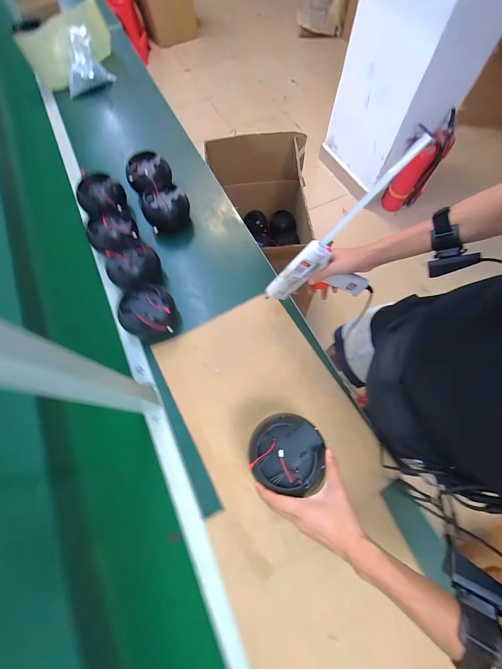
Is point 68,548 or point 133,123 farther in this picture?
point 133,123

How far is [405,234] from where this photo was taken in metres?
0.43

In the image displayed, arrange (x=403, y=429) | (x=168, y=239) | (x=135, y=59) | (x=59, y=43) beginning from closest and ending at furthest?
(x=403, y=429) → (x=168, y=239) → (x=59, y=43) → (x=135, y=59)

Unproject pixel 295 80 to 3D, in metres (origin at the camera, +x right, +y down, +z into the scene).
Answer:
(0.353, -2.024, 2.078)

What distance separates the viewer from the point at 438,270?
1.435 ft

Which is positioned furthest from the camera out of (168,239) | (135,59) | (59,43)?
(135,59)

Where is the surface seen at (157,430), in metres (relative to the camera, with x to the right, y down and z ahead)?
(-0.207, 0.213, 0.575)

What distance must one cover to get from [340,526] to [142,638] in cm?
111.1

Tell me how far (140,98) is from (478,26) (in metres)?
1.43

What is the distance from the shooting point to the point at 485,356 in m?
0.32

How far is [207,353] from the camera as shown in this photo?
617 millimetres

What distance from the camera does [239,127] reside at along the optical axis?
203.0cm

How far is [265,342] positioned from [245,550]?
410 millimetres

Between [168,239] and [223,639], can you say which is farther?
[168,239]

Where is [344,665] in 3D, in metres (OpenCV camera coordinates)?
(0.155, 0.549, 0.432)

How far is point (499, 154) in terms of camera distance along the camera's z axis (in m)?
1.57

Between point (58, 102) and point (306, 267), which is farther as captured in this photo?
point (58, 102)

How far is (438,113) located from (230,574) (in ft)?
6.68

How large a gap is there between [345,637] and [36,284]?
1.37m

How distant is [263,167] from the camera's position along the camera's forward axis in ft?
3.90

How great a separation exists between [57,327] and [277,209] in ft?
3.89

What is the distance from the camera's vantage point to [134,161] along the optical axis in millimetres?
760

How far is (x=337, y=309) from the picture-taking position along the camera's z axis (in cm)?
84.1
